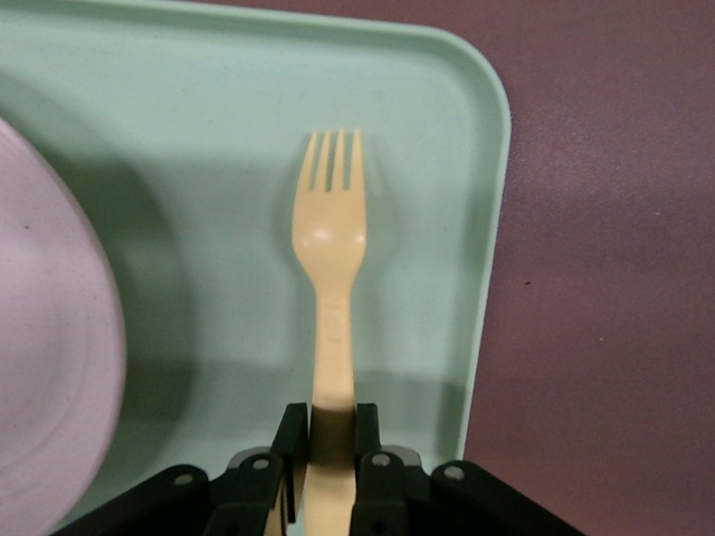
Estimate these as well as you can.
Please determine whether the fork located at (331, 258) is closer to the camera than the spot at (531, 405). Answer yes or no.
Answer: Yes
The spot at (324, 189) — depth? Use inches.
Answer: I'd estimate 6.0 in.
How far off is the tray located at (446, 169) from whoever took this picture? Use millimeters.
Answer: Its depth is about 163 mm.
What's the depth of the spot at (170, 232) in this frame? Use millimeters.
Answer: Estimated at 165 mm.
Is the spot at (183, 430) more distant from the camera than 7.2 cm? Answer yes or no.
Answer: Yes
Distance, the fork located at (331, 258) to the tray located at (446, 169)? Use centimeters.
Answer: About 5.6 cm.
